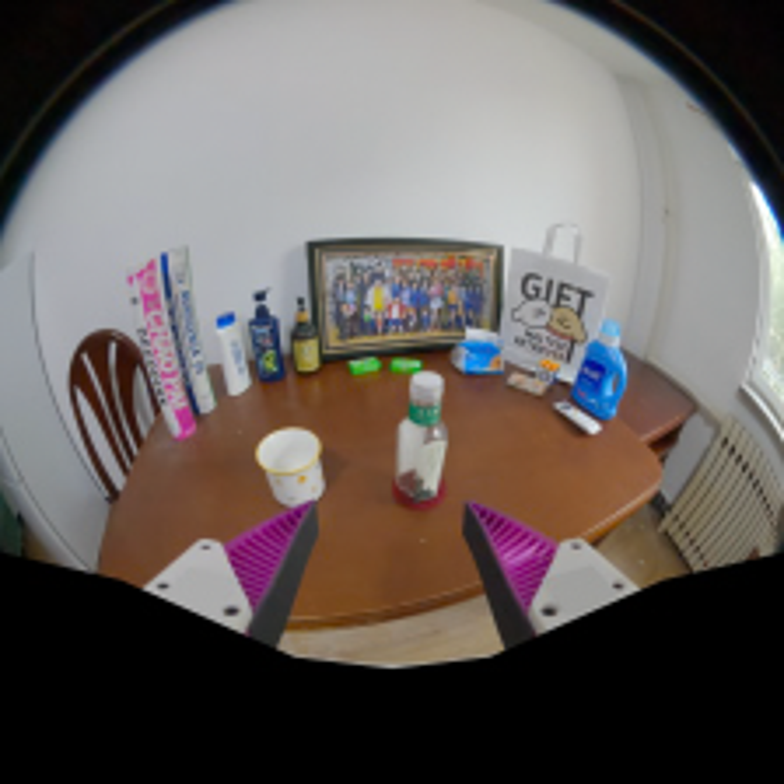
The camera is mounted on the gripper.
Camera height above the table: 38.3 cm
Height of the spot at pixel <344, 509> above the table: 0.0 cm
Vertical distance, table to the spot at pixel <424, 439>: 14.6 cm
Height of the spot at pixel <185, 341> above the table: 18.8 cm
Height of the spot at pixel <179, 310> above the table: 25.7 cm
